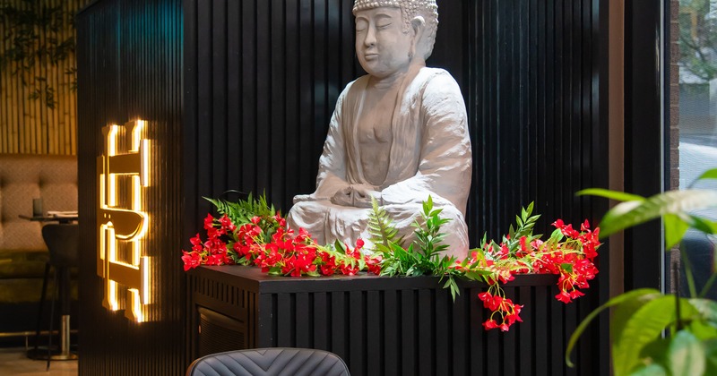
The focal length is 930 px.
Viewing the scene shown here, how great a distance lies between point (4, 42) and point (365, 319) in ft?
19.0

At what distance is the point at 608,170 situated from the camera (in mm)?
3152

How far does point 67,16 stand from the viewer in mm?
7938

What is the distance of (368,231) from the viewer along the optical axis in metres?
3.25

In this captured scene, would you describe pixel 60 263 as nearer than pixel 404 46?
No

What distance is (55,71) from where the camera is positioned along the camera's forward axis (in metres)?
7.91

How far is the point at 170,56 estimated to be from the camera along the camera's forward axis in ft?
13.0

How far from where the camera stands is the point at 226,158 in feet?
12.6

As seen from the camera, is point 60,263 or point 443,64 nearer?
point 443,64

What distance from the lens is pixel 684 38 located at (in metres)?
2.89

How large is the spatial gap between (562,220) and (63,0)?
5852 millimetres

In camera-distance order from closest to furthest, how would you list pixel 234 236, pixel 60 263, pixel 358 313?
pixel 358 313 → pixel 234 236 → pixel 60 263

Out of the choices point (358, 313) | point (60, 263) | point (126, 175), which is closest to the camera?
point (358, 313)

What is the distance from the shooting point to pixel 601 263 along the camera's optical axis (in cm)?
314

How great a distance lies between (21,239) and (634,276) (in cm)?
560

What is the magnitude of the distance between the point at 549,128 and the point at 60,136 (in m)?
5.54

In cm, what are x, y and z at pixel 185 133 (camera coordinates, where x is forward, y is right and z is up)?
(375, -70, 22)

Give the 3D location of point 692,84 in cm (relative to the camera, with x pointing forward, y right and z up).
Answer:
(286, 103, 32)

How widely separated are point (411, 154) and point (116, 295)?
6.14ft

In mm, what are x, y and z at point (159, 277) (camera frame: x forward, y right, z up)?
(4121, -879, -395)

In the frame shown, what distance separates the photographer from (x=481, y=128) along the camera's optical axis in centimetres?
405

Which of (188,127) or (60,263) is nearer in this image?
(188,127)

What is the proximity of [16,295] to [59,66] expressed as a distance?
2.05 metres
